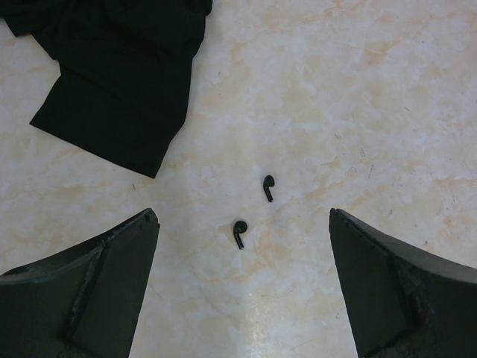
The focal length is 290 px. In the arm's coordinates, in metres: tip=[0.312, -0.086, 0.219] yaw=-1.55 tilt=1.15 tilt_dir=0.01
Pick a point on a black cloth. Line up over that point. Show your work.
Black cloth: at (116, 101)
Where the gripper would land: (243, 243)
Error right in the image ≈ -0.159 m
Error up in the image ≈ 0.172 m
Image right, in the arm's axes = (cos(yaw), sin(yaw)) = (cos(-1.55), sin(-1.55)) = (0.021, -1.000)
Image up, in the arm's axes = (-sin(yaw), cos(yaw)) = (1.000, 0.021)
Move = error right × image right + error up × image up = -0.159 × (0.021, -1.000) + 0.172 × (1.000, 0.021) = (0.169, 0.163) m
New position = tip + move = (0.312, -0.086) + (0.169, 0.163) = (0.481, 0.077) m
Distance to move = √(0.169² + 0.163²) = 0.235 m
Already lined up (within 0.02 m)? 0.235 ≥ 0.02, so no
